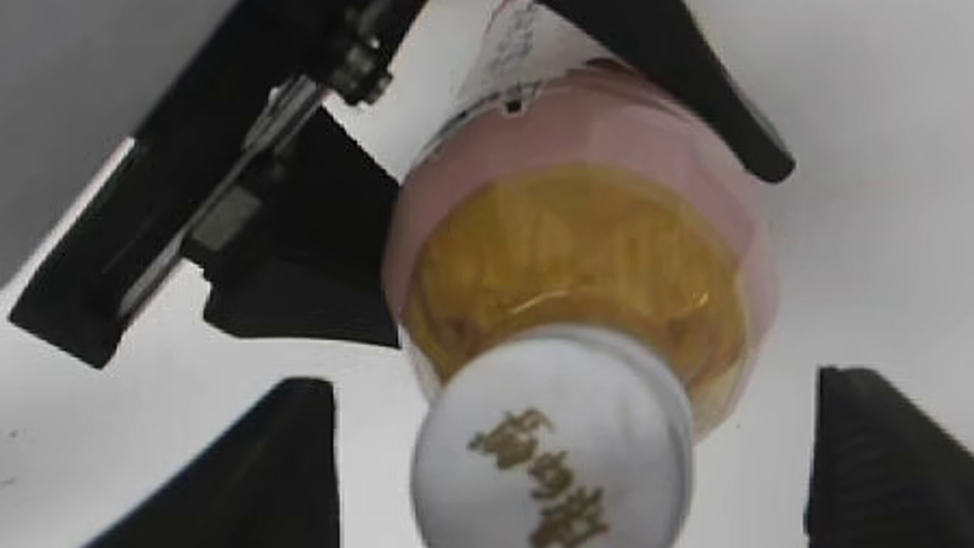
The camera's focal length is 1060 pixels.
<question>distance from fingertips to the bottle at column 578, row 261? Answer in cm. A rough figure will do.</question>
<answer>4</answer>
